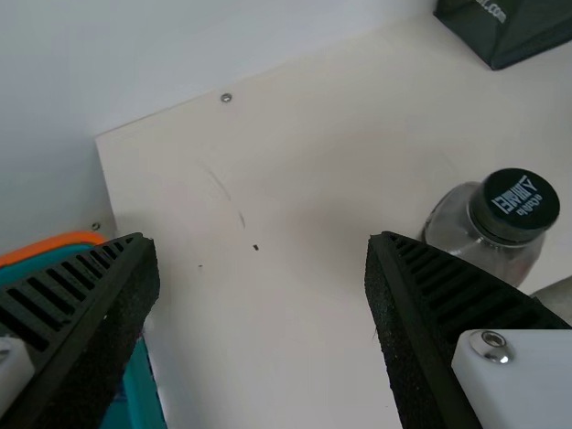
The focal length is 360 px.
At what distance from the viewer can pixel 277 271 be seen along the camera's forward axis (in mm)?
349

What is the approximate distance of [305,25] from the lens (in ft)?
1.43

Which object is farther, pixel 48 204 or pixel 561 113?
pixel 48 204

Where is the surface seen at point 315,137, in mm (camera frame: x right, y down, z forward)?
(34, -89, 415)

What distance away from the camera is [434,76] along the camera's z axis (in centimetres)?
44.3

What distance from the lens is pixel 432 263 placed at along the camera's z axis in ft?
0.33

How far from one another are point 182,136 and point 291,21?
190 mm

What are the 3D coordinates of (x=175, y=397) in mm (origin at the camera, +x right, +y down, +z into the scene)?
(-95, 158, 307)

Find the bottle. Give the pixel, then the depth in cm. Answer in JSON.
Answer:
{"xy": [495, 230], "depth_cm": 18.6}

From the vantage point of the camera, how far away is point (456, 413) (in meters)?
0.06

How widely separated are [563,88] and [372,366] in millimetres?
398

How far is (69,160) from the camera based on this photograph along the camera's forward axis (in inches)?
17.78

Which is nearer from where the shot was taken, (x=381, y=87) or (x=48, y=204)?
(x=381, y=87)

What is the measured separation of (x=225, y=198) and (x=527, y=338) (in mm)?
343

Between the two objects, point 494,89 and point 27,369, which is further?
point 494,89

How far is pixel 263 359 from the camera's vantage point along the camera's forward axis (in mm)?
315

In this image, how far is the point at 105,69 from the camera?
0.38 meters

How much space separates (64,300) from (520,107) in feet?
1.60
